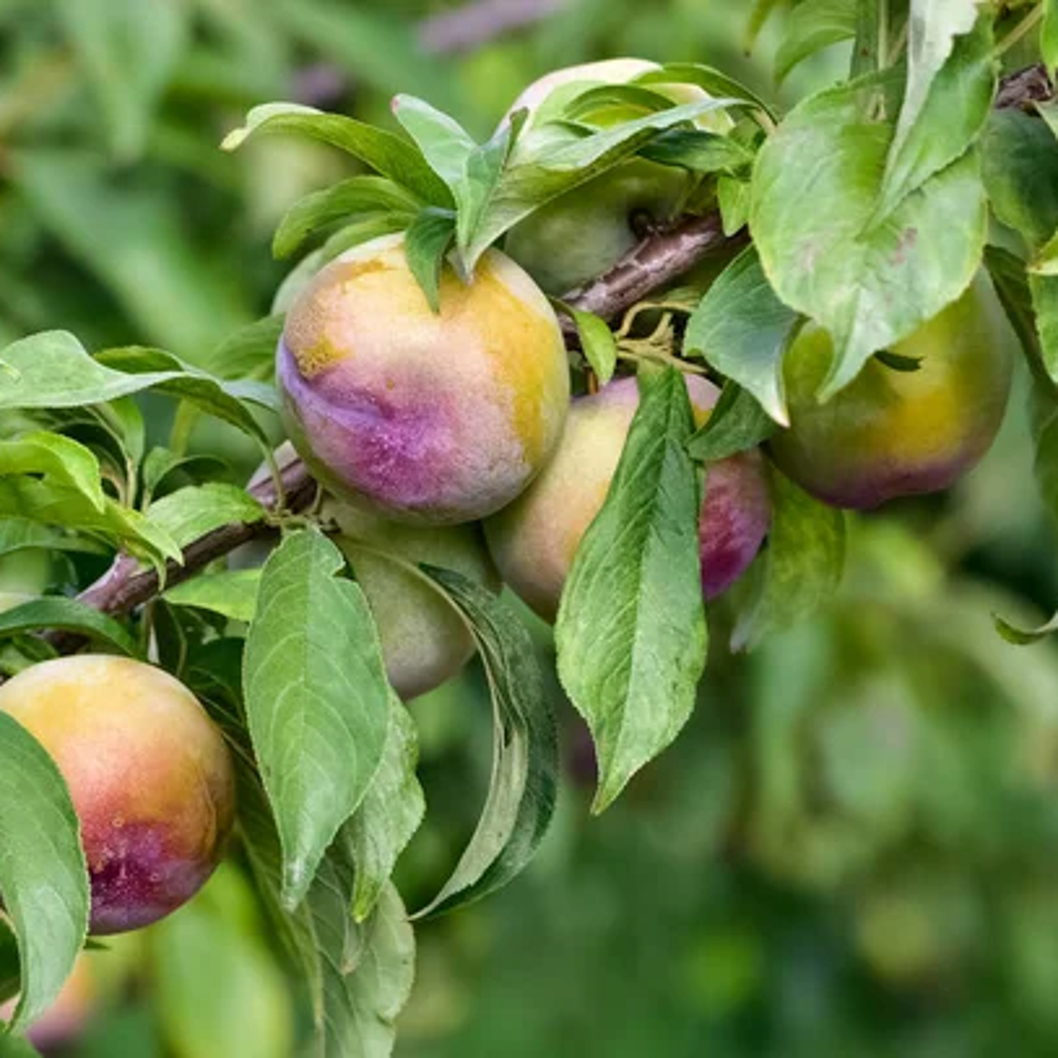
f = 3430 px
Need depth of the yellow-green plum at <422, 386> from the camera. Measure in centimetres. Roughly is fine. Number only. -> 57
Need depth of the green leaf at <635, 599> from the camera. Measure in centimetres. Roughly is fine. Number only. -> 56
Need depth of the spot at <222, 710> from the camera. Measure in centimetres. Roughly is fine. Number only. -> 59
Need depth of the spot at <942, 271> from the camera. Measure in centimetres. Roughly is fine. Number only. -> 53
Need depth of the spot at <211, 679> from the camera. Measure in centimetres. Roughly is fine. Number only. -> 59
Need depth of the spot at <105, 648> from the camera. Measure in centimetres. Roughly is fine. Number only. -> 59
